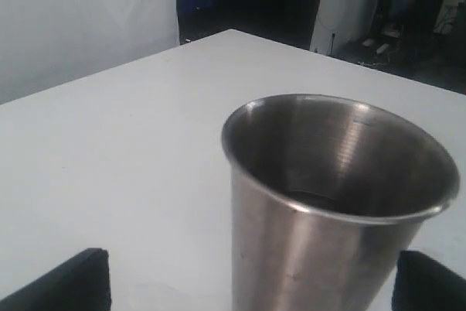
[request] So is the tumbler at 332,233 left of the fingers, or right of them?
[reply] Right
